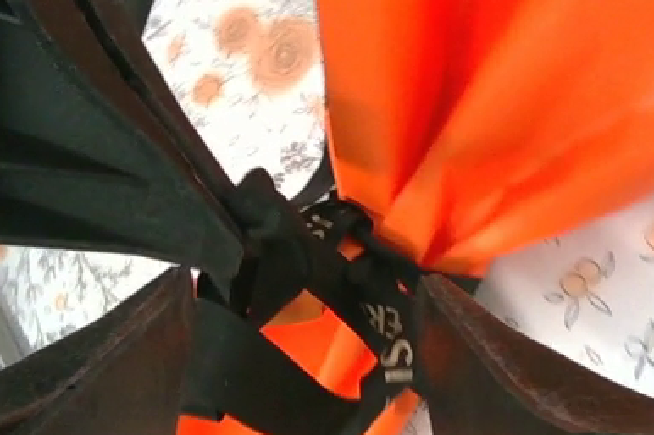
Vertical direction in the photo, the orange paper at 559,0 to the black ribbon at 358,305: down.
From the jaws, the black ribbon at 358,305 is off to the right as seen in the photo.
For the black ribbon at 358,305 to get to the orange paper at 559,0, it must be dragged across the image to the right.
